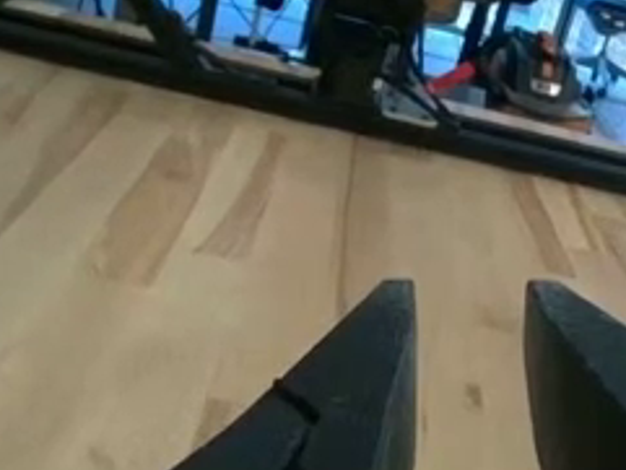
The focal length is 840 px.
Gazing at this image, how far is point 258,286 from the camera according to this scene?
479 millimetres

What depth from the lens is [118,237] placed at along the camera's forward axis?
1.625 feet

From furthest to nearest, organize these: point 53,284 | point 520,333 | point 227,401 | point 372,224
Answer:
point 372,224 → point 520,333 → point 53,284 → point 227,401

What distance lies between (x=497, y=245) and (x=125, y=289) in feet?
0.893

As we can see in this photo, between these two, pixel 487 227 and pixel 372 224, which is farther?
pixel 487 227

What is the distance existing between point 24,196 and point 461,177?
0.351 meters

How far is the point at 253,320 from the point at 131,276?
0.229 ft

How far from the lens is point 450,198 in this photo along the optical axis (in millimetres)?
660

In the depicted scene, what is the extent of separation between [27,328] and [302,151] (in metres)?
0.327

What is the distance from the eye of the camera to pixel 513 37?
9.631ft

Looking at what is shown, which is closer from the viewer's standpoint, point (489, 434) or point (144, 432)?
point (144, 432)

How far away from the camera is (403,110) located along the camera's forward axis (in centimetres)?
78.8

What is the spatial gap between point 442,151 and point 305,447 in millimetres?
713

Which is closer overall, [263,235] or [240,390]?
[240,390]

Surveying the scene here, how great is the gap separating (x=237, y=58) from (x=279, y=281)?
38.7cm

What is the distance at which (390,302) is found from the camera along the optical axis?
101 mm

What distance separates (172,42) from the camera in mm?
755

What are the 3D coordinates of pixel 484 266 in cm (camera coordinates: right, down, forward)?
(11.6, 2.1, 56.3)

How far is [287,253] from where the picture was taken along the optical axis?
52.0cm

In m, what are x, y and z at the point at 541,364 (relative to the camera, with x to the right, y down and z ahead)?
(0.027, 0.015, 0.099)

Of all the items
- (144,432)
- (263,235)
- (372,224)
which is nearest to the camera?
(144,432)

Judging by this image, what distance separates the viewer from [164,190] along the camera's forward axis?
1.857ft

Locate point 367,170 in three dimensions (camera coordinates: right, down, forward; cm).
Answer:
(4.6, -5.3, 68.1)
